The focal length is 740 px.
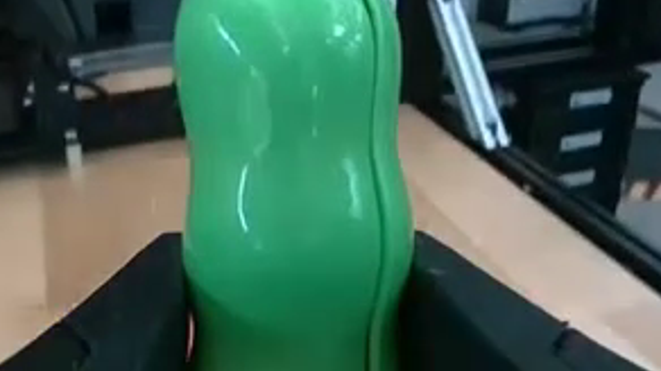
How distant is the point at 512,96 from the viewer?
712 mm

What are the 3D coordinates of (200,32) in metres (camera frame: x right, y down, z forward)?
(-0.015, -0.018, 0.083)

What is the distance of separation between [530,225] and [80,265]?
289 mm

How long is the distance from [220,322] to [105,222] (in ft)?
1.391

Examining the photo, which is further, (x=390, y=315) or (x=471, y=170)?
(x=471, y=170)

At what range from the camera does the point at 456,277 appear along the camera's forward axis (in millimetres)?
91

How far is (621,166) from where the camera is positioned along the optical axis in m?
0.780

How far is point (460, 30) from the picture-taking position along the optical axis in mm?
614

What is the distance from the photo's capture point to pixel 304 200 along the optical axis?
0.082 m

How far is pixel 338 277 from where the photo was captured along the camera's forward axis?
0.084 metres

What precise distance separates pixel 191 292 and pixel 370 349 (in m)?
0.022

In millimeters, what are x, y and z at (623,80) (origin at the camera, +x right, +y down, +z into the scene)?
(276, -102, 740)

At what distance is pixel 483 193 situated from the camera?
1.754 ft

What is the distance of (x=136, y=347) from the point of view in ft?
0.228

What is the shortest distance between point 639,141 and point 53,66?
2.215 m

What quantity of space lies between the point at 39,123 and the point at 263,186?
530 millimetres

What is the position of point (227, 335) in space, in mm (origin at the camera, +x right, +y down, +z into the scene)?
(-12, 17, 85)

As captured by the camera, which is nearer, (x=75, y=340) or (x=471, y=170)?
(x=75, y=340)

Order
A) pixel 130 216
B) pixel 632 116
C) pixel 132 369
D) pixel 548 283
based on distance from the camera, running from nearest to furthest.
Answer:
pixel 132 369, pixel 548 283, pixel 130 216, pixel 632 116

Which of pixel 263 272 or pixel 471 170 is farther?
pixel 471 170

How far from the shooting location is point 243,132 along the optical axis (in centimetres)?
8.1

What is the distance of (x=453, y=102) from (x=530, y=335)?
59.1 cm

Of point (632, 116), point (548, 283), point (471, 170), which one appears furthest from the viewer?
point (632, 116)
